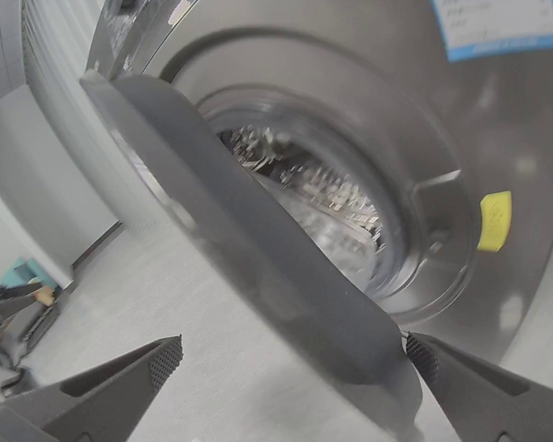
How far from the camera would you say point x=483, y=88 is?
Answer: approx. 10 centimetres
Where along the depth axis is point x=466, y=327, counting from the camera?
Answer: approx. 23 centimetres
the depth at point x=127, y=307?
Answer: approx. 137 centimetres
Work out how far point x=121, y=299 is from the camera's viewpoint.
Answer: approx. 149 centimetres
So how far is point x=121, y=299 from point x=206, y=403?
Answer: approx. 122 centimetres
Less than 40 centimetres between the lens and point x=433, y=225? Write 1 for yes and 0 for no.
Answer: 1
